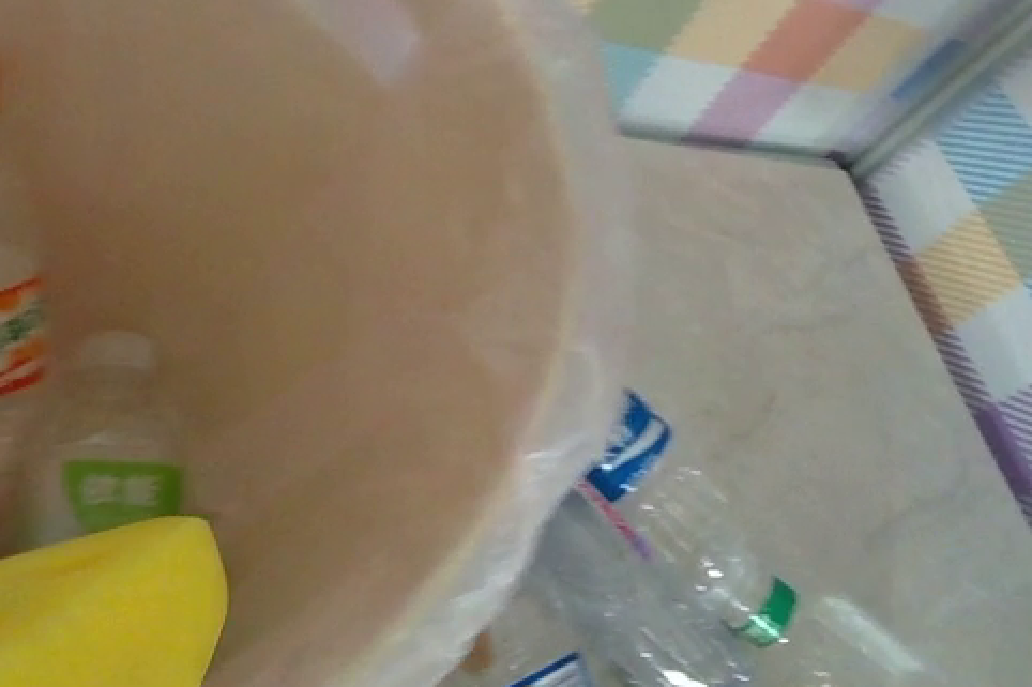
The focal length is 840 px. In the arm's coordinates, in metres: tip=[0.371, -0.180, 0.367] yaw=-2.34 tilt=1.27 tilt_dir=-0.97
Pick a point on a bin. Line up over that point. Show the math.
Bin: pixel (283, 262)
Where the gripper would land: (457, 680)
Offset right in the picture: about -0.036 m
Offset up in the picture: about 0.161 m
Picture right, in the arm's axes = (cos(yaw), sin(yaw)) = (cos(-2.34), sin(-2.34)) = (-0.696, -0.718)
Picture up, in the arm's axes = (-sin(yaw), cos(yaw)) = (0.718, -0.696)
Move = offset right * picture right + offset up * picture up = -0.036 * (-0.696, -0.718) + 0.161 * (0.718, -0.696) = (0.141, -0.086) m
Target = tip + move = (0.371, -0.180) + (0.141, -0.086) = (0.512, -0.266) m
Distance to move = sqrt(0.141^2 + (-0.086)^2) = 0.165 m
Lined up before moving (within 0.02 m)? 0.165 >= 0.02, so no
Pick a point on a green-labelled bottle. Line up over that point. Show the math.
Green-labelled bottle: pixel (116, 476)
Where the gripper would land: (457, 680)
Offset right in the picture: about -0.061 m
Offset up in the picture: about 0.121 m
Picture right, in the arm's axes = (cos(yaw), sin(yaw)) = (cos(-2.34), sin(-2.34)) = (-0.696, -0.718)
Picture up, in the arm's axes = (-sin(yaw), cos(yaw)) = (0.718, -0.696)
Move = offset right * picture right + offset up * picture up = -0.061 * (-0.696, -0.718) + 0.121 * (0.718, -0.696) = (0.129, -0.040) m
Target = tip + move = (0.371, -0.180) + (0.129, -0.040) = (0.500, -0.220) m
Distance to move = sqrt(0.129^2 + (-0.040)^2) = 0.135 m
Lined up before moving (within 0.02 m)? 0.135 >= 0.02, so no
